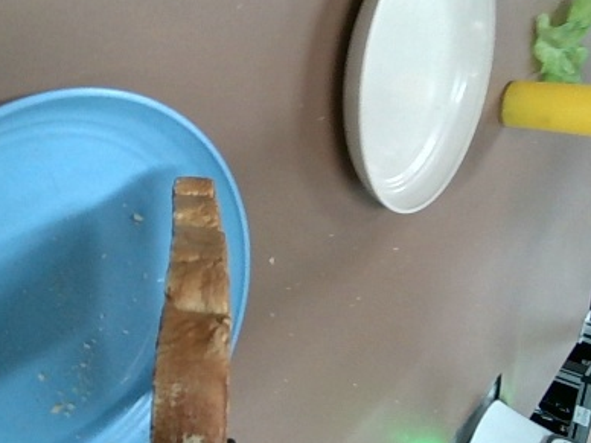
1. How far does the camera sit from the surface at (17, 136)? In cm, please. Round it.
22
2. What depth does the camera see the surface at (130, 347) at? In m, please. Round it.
0.30
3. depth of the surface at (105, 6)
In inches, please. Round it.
10
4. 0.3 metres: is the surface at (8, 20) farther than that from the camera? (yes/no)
No.
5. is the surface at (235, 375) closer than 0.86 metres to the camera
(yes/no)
Yes.
